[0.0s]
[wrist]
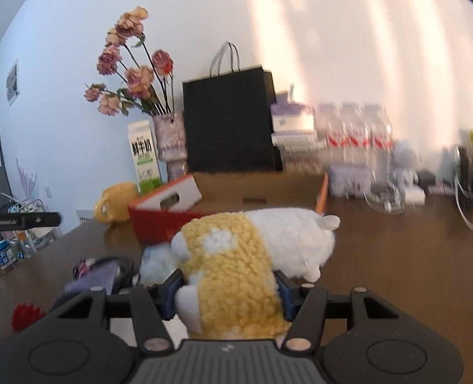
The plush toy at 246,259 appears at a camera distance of 11.5 cm.
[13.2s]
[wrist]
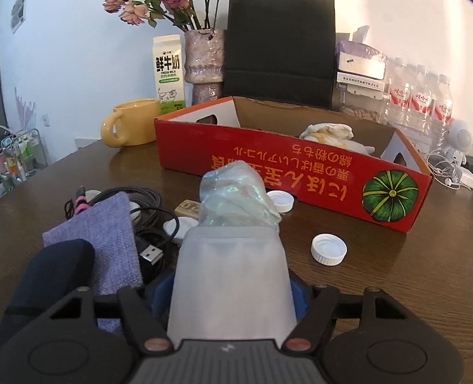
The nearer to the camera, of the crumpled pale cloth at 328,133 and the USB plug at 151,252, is the USB plug.
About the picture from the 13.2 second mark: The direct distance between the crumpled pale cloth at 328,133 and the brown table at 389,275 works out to 18.7 cm.
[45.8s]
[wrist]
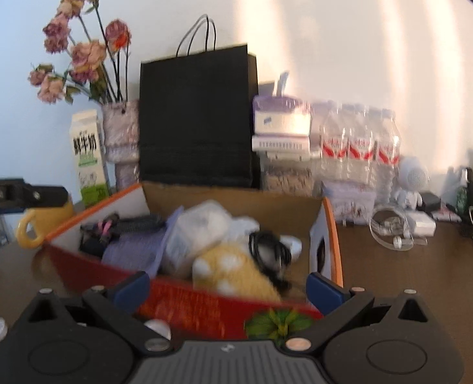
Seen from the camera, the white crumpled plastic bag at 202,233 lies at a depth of 23.8 cm.
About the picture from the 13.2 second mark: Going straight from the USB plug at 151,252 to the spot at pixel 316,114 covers 37.8 cm.
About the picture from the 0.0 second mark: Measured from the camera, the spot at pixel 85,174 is 110.8 cm away.
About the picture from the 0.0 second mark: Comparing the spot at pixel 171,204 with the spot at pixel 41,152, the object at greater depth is the spot at pixel 41,152.
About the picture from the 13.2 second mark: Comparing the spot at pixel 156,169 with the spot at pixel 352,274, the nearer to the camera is the spot at pixel 352,274.
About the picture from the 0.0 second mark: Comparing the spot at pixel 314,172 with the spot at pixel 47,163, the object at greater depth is the spot at pixel 47,163.
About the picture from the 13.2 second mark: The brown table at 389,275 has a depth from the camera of 16.6 cm.
